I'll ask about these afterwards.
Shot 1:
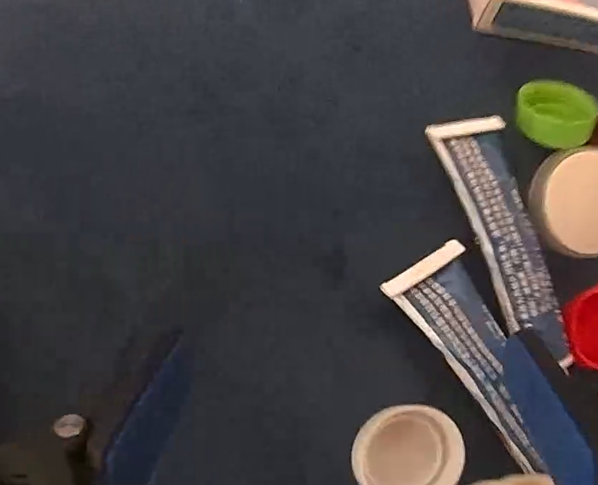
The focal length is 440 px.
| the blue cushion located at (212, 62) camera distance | 6.2 inches |
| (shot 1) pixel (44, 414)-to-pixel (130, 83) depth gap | 1.0 inches |
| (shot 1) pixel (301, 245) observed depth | 5.5 inches |
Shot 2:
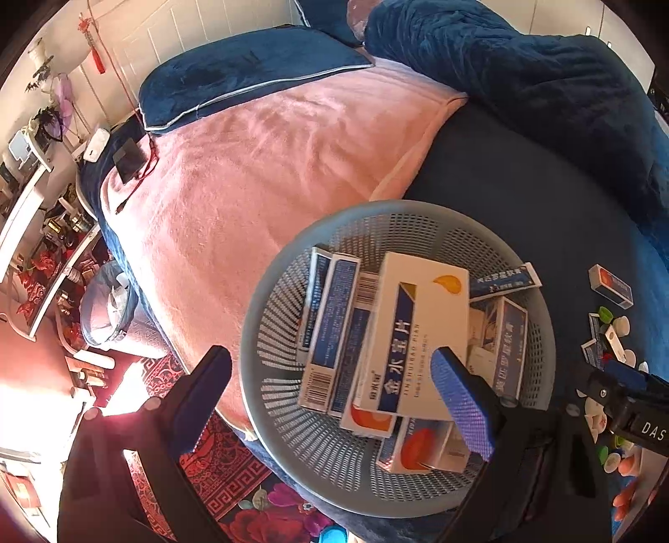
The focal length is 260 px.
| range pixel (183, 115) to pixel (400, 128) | 17.7 inches |
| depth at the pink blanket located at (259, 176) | 13.6 inches |
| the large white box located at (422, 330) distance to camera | 5.8 inches |
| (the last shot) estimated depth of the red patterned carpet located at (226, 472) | 21.6 inches |
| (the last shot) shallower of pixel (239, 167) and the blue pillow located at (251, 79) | Pixel (239, 167) |
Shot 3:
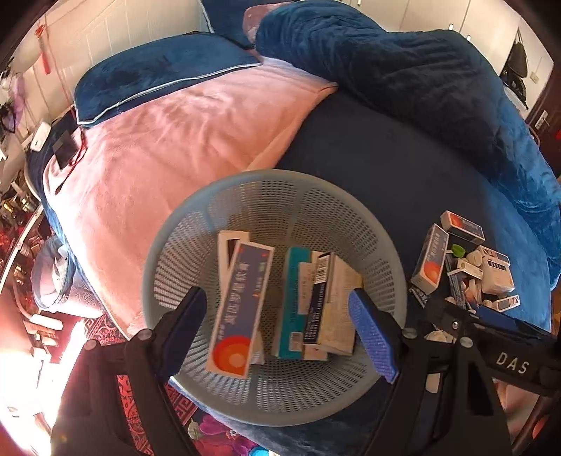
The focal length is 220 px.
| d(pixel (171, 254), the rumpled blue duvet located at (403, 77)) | 26.9 inches |
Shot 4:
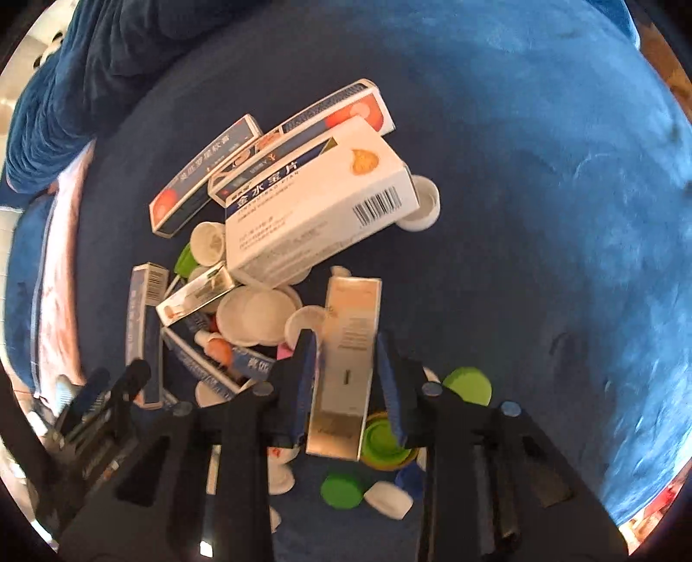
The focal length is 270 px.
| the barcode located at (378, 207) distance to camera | 5.0 inches |
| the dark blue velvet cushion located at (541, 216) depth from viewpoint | 5.3 inches |
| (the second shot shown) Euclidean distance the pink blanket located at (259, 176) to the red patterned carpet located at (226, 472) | 30.7 inches |
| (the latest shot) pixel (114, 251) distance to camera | 10.1 inches |
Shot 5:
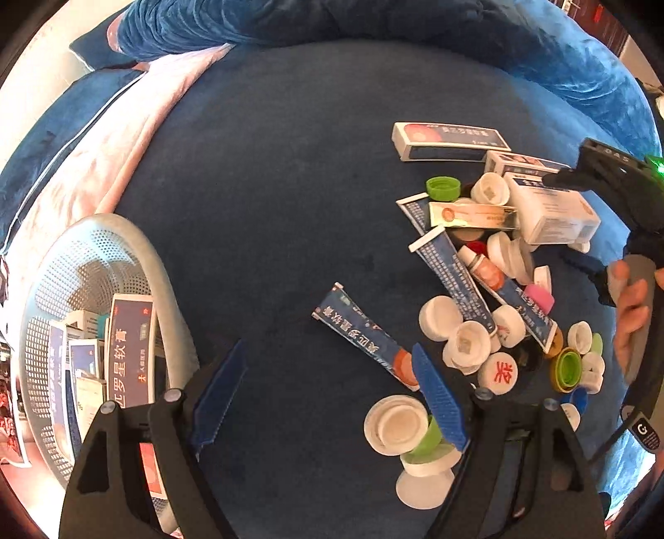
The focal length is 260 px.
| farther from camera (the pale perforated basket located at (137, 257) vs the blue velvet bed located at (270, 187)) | The blue velvet bed |
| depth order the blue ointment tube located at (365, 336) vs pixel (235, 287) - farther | Pixel (235, 287) |
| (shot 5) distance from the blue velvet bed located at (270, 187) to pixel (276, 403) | 7.1 inches |
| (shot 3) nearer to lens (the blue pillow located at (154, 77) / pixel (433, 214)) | Pixel (433, 214) |
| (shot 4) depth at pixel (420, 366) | 3.6 inches |
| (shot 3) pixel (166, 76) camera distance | 18.0 inches |
